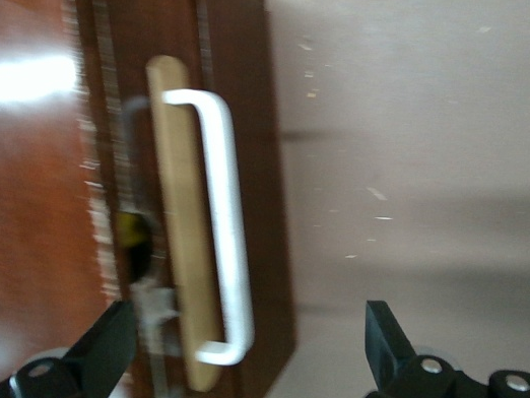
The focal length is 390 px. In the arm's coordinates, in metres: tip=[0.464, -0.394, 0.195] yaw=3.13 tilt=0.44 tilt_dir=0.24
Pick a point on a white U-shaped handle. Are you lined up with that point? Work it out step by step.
White U-shaped handle: at (226, 221)
Where the gripper would land: (358, 193)
Error right in the image ≈ -0.035 m
Error up in the image ≈ 0.024 m, ignoring height (the point only appears below the landing spot because of the viewpoint)
Image right, in the arm's axes = (cos(yaw), sin(yaw)) = (cos(3.13), sin(3.13)) = (-1.000, 0.012)
Image up, in the arm's axes = (-sin(yaw), cos(yaw)) = (-0.012, -1.000)
Move = error right × image right + error up × image up = -0.035 × (-1.000, 0.012) + 0.024 × (-0.012, -1.000) = (0.035, -0.024) m
Goal = tip + move = (0.464, -0.394) + (0.035, -0.024) = (0.499, -0.418) m
Length of the move = √(0.035² + (-0.024)²) = 0.042 m
Lined up (within 0.02 m)? 0.042 ≥ 0.02, so no
